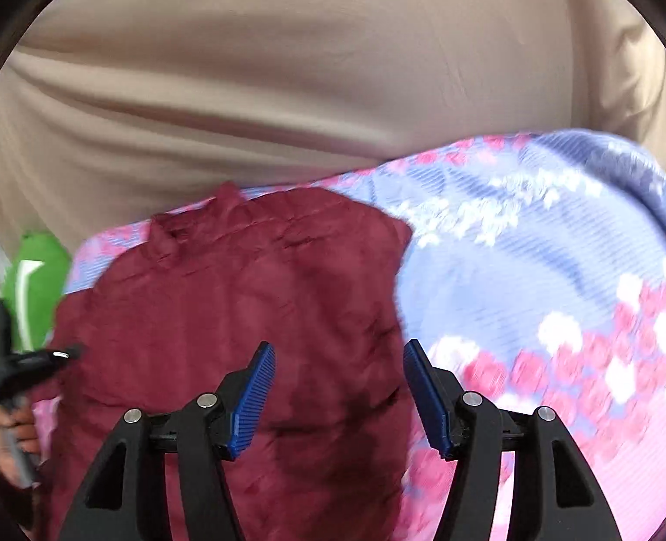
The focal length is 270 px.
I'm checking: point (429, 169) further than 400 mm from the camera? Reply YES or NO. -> NO
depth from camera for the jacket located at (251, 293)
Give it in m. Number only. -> 0.200
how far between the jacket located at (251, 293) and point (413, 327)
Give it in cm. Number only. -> 12.3
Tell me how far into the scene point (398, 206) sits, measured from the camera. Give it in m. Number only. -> 0.252
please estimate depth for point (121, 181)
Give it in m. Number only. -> 0.232
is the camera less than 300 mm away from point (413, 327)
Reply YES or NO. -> YES
